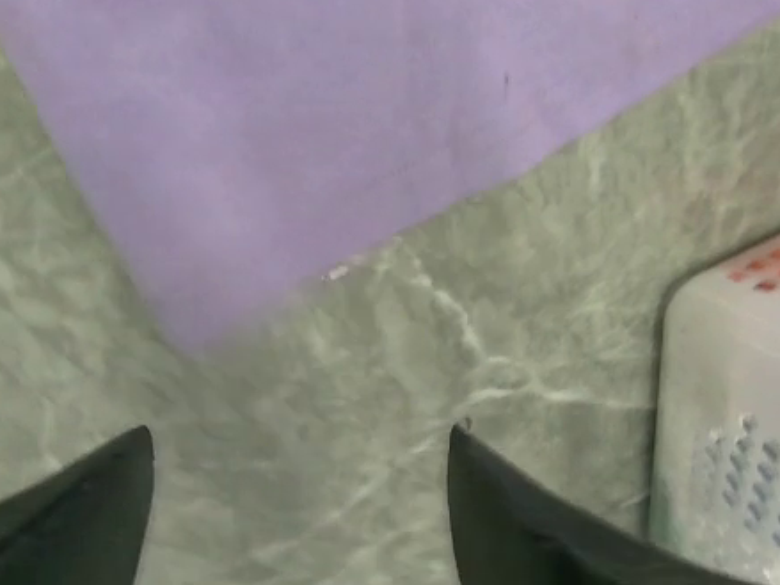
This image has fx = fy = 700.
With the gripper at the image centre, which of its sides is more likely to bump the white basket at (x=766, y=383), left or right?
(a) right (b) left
a
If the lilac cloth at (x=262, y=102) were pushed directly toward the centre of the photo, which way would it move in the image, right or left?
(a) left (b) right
b
